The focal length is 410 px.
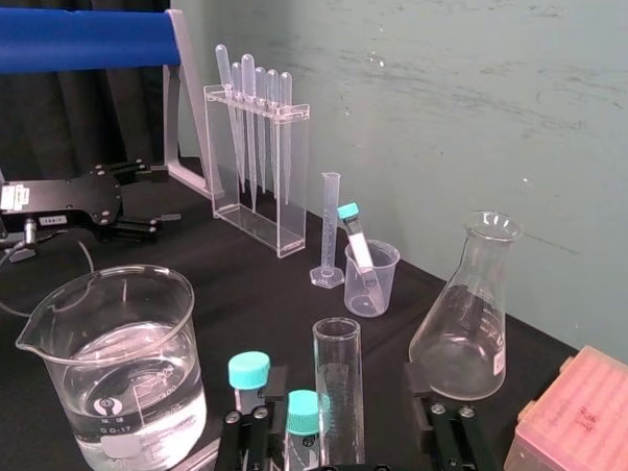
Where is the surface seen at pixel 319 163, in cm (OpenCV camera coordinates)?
(1.5, -18.1, 102.8)

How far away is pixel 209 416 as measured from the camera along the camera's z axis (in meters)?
0.333

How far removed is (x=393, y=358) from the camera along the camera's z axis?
39.5cm

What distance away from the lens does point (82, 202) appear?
39.2 centimetres

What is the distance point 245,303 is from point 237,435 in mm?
323

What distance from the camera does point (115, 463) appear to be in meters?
0.266

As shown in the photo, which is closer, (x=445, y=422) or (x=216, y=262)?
(x=445, y=422)

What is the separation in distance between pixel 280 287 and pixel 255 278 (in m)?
0.035

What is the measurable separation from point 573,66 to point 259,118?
17.45 inches

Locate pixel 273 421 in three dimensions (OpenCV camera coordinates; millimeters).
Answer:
(-14, 67, 148)

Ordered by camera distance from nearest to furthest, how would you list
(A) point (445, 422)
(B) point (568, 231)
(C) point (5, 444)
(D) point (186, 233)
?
(A) point (445, 422) < (C) point (5, 444) < (D) point (186, 233) < (B) point (568, 231)

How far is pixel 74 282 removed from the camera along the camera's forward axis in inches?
10.84

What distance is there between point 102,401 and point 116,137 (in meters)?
0.937

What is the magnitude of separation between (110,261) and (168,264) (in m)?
0.075

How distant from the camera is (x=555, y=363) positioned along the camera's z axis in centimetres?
39.4

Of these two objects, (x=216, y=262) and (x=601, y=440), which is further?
(x=216, y=262)

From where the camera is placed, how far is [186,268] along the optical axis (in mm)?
514

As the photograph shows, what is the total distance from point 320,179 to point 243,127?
49.5cm

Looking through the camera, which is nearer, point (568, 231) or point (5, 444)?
point (5, 444)

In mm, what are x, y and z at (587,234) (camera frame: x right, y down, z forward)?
(418, -1, 614)

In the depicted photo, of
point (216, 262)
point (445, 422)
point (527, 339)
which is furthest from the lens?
point (216, 262)

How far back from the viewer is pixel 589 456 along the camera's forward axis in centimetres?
25.5

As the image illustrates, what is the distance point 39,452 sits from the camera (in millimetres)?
301
